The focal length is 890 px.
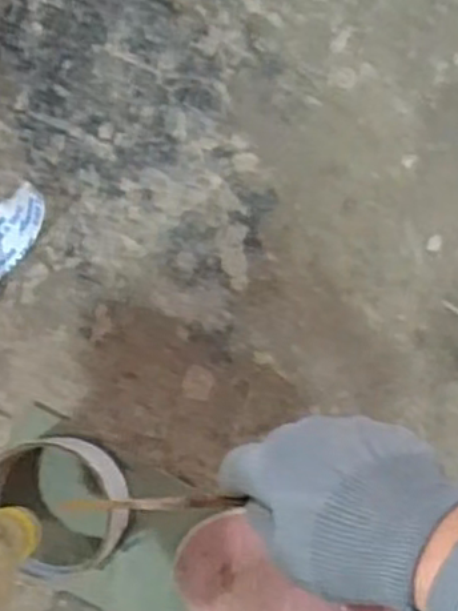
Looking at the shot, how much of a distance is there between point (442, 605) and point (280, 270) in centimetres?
27.6

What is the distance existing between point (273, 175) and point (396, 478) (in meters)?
0.26

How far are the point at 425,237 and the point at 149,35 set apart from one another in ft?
0.69

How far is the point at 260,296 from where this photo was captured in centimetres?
54.7

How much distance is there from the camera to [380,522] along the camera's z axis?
0.33 meters

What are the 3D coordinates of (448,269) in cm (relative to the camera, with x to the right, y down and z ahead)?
(13.2, -2.1, 53.8)

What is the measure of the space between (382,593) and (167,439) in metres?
0.24

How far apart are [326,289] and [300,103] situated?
11.4cm

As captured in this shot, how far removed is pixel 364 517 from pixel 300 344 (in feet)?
0.72

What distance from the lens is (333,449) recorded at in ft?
1.18

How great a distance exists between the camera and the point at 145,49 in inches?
22.57

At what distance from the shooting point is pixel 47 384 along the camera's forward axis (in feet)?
1.81

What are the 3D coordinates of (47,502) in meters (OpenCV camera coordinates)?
(-0.110, 0.119, 0.530)

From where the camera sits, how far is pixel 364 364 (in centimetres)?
53.7

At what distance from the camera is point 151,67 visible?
1.874 ft

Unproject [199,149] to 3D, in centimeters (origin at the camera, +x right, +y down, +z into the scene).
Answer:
(-1.8, -9.4, 56.4)

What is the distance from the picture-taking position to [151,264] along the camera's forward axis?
556 millimetres

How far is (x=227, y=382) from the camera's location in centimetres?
54.4
